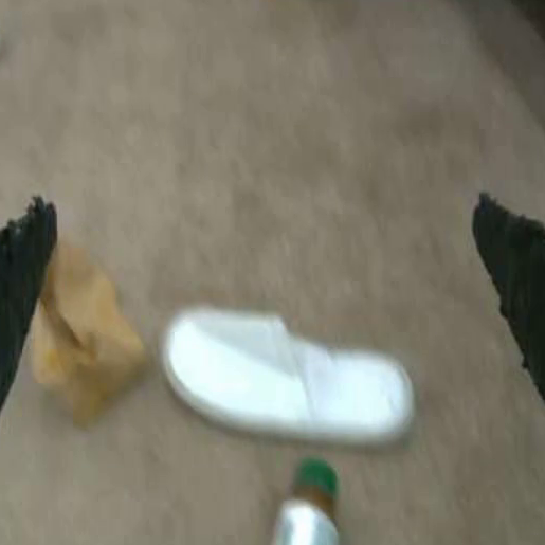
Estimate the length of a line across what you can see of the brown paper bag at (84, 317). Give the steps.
True size ≈ 13.5 cm
Opposite edges: (32, 370), (115, 288)
Size in the image = √((115 - 32)² + (370 - 288)²) = 117 px
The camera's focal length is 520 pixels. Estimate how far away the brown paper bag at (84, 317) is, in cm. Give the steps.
Depth = focal length · true size / size in the image = 520 · 13.5 / 117 = 60.0 cm
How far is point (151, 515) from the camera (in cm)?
48.4
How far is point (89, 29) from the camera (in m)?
1.080
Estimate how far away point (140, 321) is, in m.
0.624
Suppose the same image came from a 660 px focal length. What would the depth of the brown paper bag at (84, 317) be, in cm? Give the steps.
Depth = focal length · true size / size in the image = 660 · 13.5 / 117 = 76.2 cm
